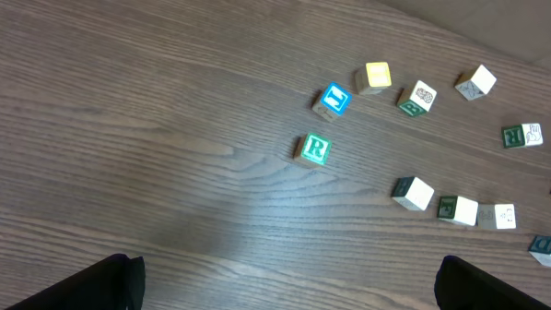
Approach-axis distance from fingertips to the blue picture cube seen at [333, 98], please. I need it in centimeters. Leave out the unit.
27.4
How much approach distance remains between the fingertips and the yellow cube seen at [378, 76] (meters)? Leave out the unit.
0.303
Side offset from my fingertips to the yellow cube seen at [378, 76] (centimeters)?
12.3 to the right
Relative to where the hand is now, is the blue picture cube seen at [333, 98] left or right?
right
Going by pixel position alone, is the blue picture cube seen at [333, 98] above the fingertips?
yes
